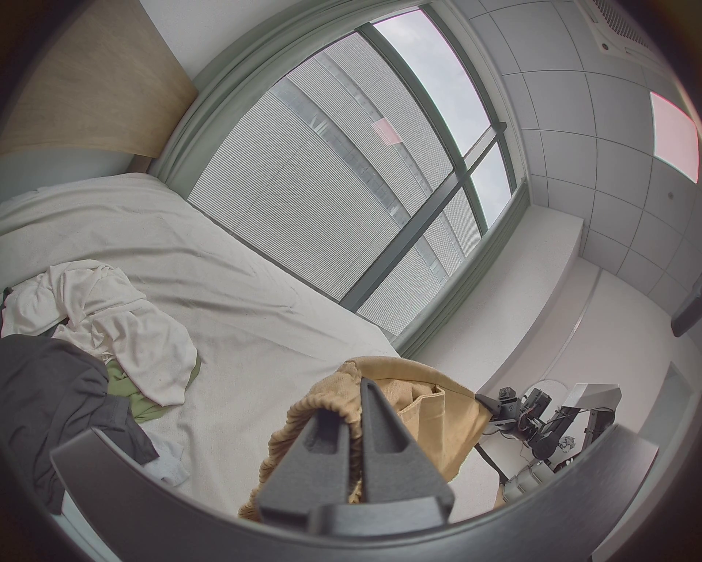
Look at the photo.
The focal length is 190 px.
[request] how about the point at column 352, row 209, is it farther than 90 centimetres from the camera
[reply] Yes
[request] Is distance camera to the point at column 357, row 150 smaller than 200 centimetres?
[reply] Yes
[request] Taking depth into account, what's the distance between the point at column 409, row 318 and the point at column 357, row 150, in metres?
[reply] 1.559 metres
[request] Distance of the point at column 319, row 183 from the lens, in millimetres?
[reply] 1101 millimetres
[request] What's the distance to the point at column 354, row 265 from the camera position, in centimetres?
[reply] 148.3 centimetres
